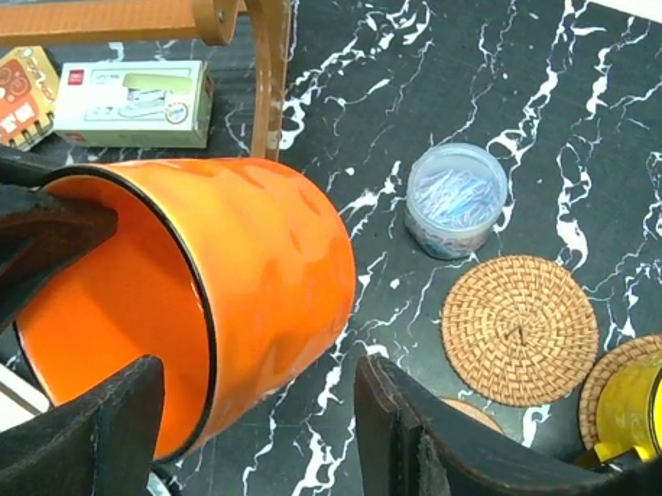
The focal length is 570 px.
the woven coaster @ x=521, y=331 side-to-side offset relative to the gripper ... right by 160 millimetres
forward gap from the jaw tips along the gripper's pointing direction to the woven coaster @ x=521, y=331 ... 133 millimetres
